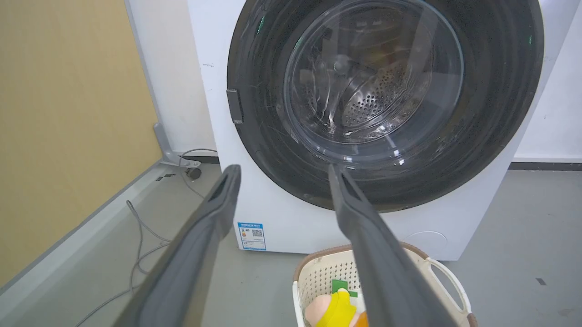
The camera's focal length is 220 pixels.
The estimated distance from the door near (x=495, y=113) to the yellow panel near (x=59, y=136) is 1.075 metres.
From the lens, the door near (x=495, y=113) is about 0.349 metres away.
The 3D distance between the spot at (x=486, y=104) and the spot at (x=278, y=122) comes to 0.354 metres.
The distance between the lens and the spot at (x=483, y=16) is 0.298 metres.
In the comparison between the spot at (x=523, y=263) and the spot at (x=278, y=122), the closer to the camera is the spot at (x=278, y=122).
Out of the spot at (x=258, y=61) and the spot at (x=42, y=122), the one further from the camera is the spot at (x=42, y=122).
The distance between the camera and the yellow panel near (x=59, y=136) comes out to 0.646 metres.
